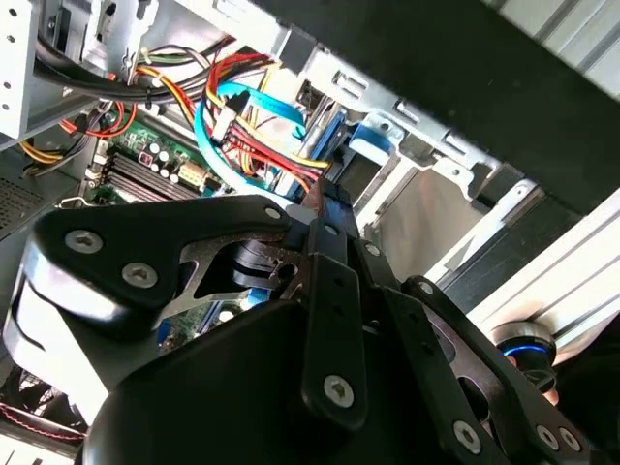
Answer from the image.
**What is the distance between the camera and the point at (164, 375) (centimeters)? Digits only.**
6.1

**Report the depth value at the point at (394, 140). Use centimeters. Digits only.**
15.6

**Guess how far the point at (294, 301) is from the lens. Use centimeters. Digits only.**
9.1

